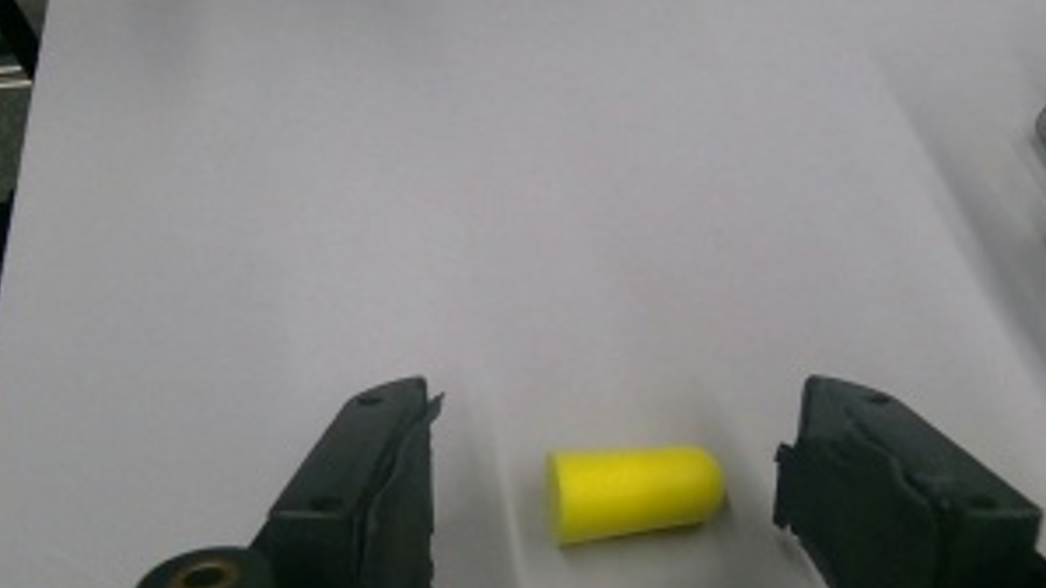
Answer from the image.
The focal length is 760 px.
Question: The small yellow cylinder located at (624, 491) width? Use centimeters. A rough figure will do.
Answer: 1 centimeter

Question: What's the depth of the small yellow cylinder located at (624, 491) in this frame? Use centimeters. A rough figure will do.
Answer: 10 centimeters

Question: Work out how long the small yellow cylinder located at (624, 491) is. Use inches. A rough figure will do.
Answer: 1 inch

